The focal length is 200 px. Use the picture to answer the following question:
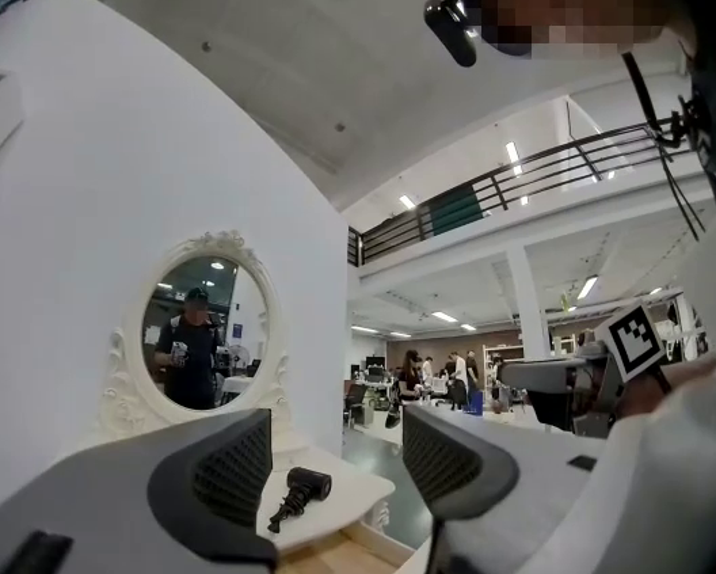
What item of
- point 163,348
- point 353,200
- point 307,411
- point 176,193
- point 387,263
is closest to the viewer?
point 163,348

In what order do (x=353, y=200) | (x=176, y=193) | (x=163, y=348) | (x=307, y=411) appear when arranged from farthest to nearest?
1. (x=353, y=200)
2. (x=307, y=411)
3. (x=176, y=193)
4. (x=163, y=348)

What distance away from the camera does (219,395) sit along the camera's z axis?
573 mm

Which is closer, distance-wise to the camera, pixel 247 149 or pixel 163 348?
pixel 163 348

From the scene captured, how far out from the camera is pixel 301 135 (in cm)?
418.2

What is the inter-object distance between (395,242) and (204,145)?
335.2 centimetres

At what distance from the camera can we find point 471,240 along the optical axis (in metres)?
2.532

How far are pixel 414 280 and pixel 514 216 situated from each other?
1.663 m

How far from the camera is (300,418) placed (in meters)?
0.758

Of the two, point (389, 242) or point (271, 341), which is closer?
point (271, 341)

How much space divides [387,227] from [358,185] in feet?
5.807

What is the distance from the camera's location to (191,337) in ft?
1.865

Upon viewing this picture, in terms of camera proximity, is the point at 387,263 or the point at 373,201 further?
the point at 373,201

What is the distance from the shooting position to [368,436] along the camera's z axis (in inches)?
123.47

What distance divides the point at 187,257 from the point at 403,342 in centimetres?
626.1

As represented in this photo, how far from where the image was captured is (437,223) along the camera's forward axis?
3.205 m

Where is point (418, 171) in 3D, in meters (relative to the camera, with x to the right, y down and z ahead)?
(1.505, -2.834, 4.665)

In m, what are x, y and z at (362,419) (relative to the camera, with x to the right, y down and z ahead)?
(0.156, 2.992, 4.052)

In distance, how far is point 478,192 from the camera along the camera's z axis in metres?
2.825

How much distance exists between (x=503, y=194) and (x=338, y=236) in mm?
2868

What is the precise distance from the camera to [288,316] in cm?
84.8

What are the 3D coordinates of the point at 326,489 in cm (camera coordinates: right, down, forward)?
(-7.4, 54.7, 39.7)

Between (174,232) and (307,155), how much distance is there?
5311 mm
